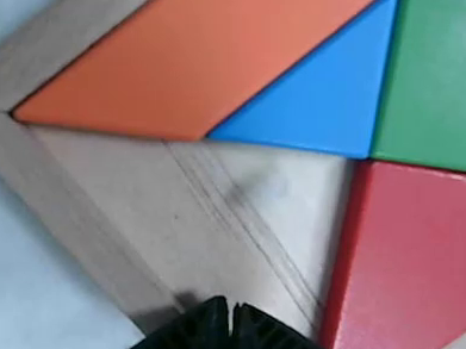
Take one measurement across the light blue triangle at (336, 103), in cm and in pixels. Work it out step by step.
Real span ≈ 2.4 cm
Edges: (303, 61), (370, 146)
Span in the image = sqrt((370 - 303)^2 + (146 - 61)^2) = 108 px
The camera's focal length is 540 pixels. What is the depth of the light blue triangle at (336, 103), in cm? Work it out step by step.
Depth = focal length * real span / span in the image = 540 * 2.4 / 108 = 12.0 cm
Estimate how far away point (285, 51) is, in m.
0.11
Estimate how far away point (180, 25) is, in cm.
10.6
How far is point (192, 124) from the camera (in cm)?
11.1
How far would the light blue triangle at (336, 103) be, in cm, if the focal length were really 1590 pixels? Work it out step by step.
Depth = focal length * real span / span in the image = 1590 * 2.4 / 108 = 35.3 cm
